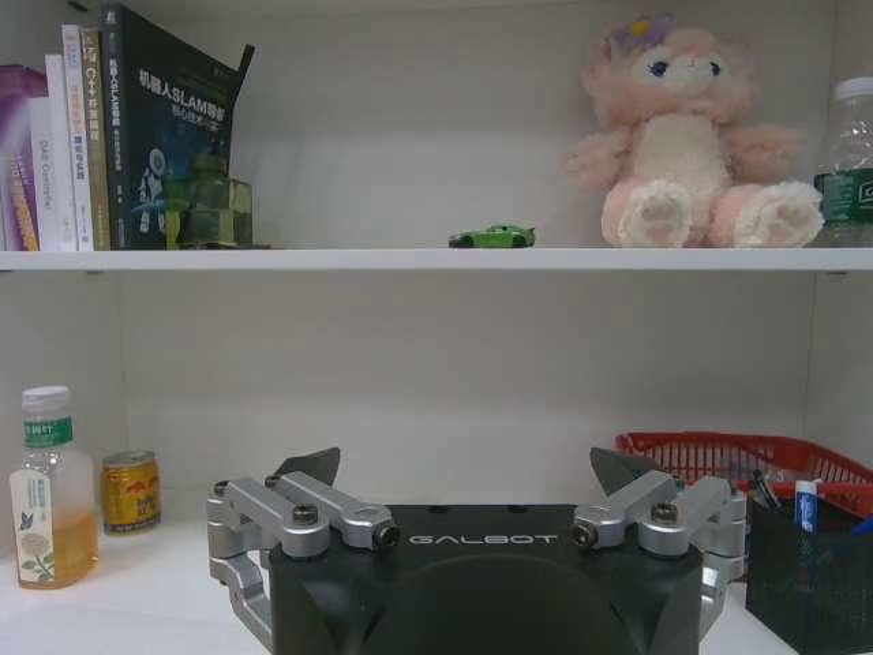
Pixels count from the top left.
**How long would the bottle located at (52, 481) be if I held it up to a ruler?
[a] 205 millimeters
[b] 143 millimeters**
[a] 205 millimeters

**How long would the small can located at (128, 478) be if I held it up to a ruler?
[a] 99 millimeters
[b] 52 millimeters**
[a] 99 millimeters

